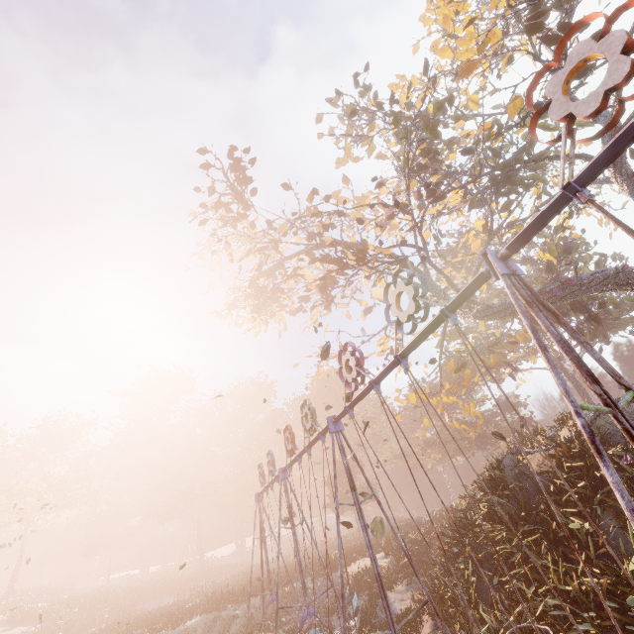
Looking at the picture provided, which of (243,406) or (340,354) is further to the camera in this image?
(243,406)

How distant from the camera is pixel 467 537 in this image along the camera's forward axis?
11.2m

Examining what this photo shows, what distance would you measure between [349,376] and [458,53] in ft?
76.3

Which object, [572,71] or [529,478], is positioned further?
[529,478]

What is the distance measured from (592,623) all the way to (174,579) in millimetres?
59808

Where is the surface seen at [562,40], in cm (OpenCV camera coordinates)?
(255, -288, 329)

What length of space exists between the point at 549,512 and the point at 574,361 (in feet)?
30.8

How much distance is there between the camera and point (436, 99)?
70.4 ft

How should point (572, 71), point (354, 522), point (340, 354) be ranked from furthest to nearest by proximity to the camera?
1. point (354, 522)
2. point (340, 354)
3. point (572, 71)

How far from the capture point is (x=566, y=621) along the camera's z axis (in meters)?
7.89

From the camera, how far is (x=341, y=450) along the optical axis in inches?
319

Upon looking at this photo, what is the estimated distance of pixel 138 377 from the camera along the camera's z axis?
234 ft

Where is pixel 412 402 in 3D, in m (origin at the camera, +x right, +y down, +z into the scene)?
(7.60, 6.81, 25.19)

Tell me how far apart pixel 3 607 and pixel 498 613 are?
67235 millimetres

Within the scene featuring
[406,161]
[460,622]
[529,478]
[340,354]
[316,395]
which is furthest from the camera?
[316,395]

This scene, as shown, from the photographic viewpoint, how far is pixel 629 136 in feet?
9.21

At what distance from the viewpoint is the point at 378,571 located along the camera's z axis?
267 inches

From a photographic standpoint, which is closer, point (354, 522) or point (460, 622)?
point (460, 622)

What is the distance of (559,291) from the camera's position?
46.5ft

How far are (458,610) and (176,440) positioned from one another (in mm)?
63189

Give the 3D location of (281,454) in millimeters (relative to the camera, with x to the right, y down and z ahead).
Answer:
(-7571, 29539, 68250)

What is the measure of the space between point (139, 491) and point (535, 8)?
94575 mm

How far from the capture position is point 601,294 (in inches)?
1277
